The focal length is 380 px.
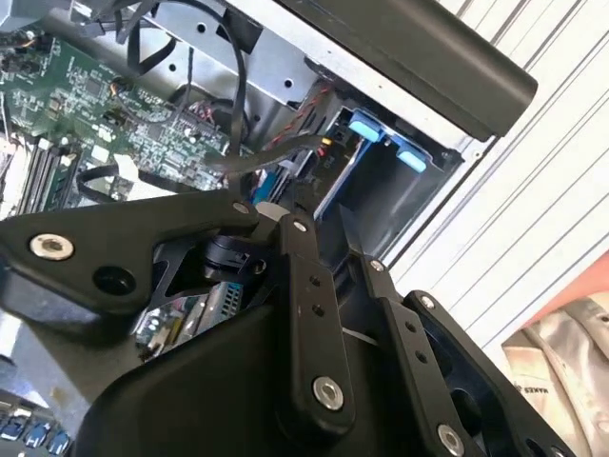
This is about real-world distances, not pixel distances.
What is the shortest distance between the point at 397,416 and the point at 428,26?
0.522ft

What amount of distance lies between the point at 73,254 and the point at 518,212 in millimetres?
421

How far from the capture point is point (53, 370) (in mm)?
61

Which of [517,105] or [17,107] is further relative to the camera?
[17,107]

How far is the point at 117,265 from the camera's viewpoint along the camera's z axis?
2.73 inches

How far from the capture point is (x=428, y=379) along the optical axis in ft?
0.254

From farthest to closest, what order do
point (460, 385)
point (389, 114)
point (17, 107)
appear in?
1. point (17, 107)
2. point (389, 114)
3. point (460, 385)

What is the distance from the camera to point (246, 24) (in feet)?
0.733

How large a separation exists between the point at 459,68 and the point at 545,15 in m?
0.218

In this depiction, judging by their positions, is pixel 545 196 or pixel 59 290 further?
pixel 545 196

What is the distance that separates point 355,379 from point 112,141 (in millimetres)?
332

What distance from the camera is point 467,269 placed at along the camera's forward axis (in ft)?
1.397

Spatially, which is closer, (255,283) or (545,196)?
(255,283)

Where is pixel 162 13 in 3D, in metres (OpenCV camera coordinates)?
(-0.084, -0.127, 0.220)

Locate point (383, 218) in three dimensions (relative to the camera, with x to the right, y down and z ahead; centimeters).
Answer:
(5.4, -0.6, 25.5)

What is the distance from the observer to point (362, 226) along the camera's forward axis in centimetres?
27.7

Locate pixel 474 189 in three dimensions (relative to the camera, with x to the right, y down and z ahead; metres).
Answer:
(0.174, -0.039, 0.382)

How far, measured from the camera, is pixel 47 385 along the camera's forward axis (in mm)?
62

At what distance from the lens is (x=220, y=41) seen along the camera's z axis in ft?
0.748

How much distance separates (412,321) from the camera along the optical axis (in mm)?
96

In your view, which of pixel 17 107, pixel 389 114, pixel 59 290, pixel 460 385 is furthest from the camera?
pixel 17 107

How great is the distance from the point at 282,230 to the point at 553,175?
14.55 inches

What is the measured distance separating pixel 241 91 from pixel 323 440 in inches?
8.70
